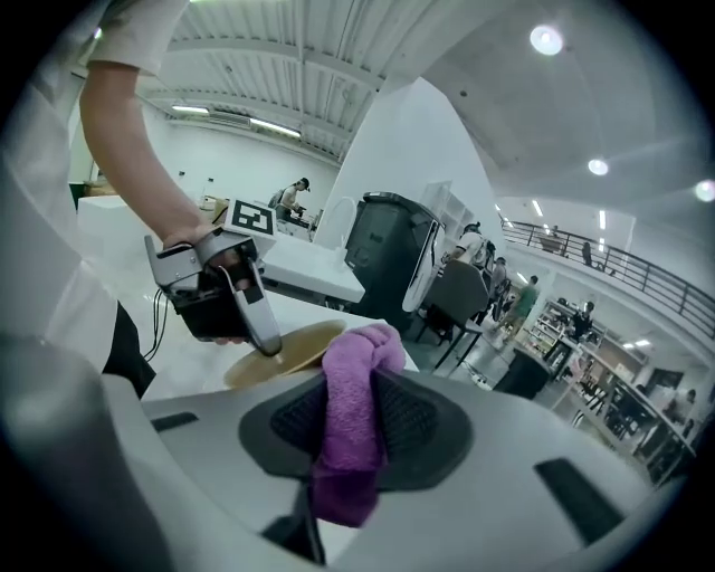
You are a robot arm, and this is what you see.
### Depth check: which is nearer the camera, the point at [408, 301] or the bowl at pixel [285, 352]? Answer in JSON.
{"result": "bowl at pixel [285, 352]"}

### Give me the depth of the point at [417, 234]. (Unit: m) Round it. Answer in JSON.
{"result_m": 1.10}

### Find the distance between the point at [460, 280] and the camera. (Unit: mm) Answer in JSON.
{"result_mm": 1076}

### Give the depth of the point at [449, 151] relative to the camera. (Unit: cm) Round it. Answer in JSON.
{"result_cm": 203}

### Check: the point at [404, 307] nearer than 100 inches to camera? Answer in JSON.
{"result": true}

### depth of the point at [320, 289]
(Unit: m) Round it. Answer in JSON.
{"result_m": 0.56}

